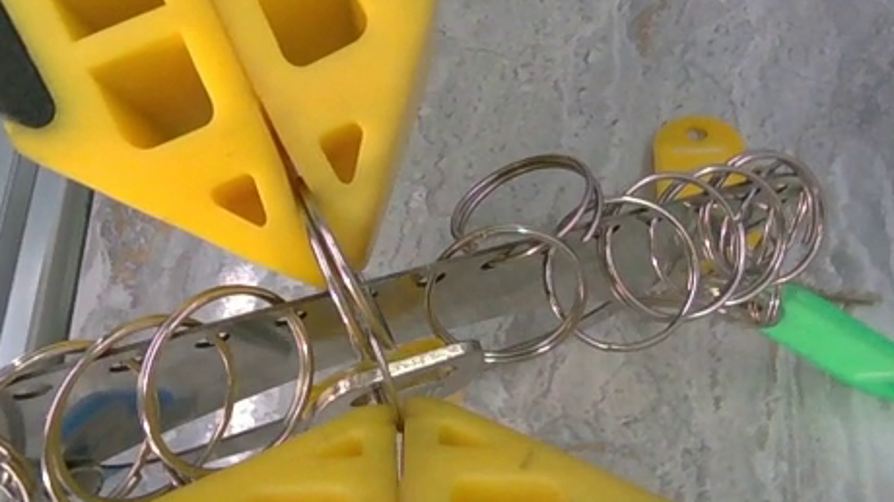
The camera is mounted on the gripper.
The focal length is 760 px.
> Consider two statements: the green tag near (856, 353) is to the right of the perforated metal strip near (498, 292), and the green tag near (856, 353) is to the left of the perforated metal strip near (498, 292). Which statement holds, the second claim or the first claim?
The first claim.
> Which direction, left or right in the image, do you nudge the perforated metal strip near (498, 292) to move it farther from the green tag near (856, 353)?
Left.
